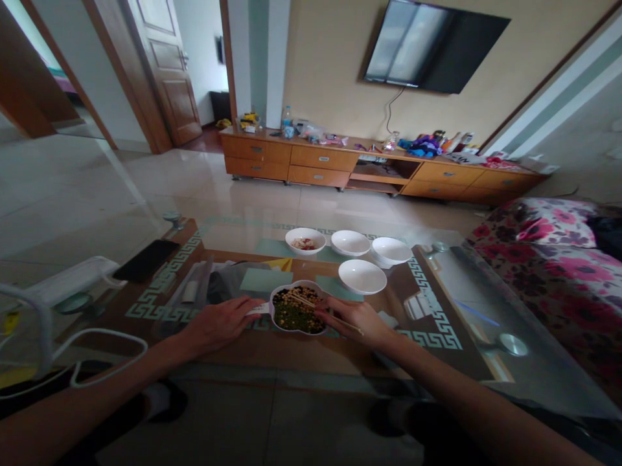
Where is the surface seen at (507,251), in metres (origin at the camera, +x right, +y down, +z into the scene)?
(0.984, 0.123, 1.074)

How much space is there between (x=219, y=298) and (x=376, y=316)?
1.815 ft

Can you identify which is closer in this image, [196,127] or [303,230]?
[303,230]

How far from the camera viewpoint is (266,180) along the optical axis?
1818mm

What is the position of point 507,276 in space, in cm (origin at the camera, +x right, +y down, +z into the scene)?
(96.2, 28.3, 105.1)

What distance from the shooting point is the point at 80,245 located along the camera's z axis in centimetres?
107.6

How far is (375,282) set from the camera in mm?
503

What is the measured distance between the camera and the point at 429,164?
1.684m

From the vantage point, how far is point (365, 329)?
0.341 m

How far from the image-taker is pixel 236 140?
1468 millimetres

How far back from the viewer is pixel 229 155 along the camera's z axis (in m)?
1.536

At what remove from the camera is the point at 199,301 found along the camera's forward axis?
708 millimetres

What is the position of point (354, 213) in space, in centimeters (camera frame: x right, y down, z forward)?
(40.8, -24.0, 193.7)

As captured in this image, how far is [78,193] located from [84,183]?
242mm

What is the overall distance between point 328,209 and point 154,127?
2.011 m

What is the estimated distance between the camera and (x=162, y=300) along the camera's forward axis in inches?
26.42

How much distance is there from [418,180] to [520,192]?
100.7 cm

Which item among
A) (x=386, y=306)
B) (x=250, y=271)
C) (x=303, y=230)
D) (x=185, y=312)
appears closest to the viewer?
(x=185, y=312)

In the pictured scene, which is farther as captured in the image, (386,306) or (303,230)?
(386,306)

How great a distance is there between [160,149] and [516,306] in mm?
3221

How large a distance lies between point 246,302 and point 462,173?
82.36 inches

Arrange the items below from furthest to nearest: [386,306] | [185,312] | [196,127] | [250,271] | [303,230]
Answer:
[196,127], [386,306], [303,230], [250,271], [185,312]

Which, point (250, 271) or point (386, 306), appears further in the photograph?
point (386, 306)
